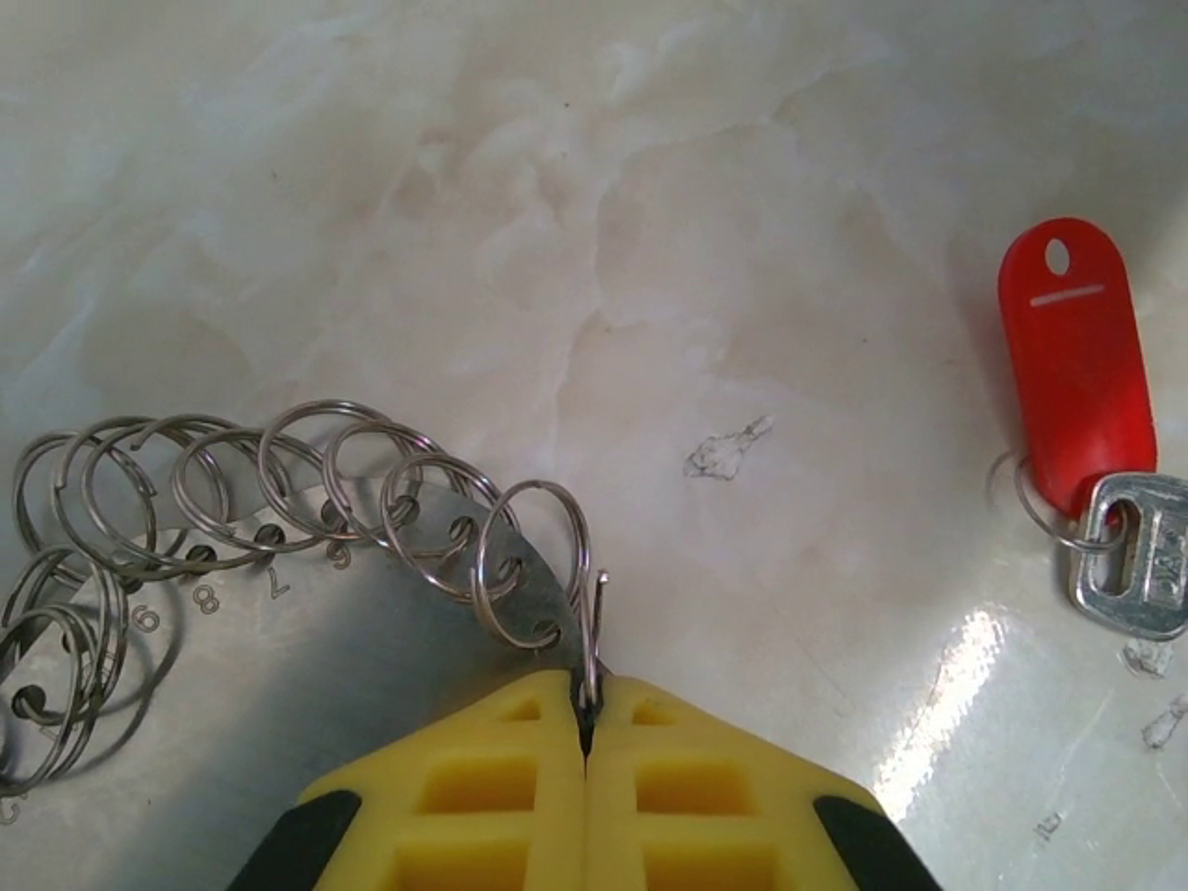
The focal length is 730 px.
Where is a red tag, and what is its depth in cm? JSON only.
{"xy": [1070, 325], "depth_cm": 11.4}
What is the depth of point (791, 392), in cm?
11.8
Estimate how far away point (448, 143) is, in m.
0.126
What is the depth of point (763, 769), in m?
0.068
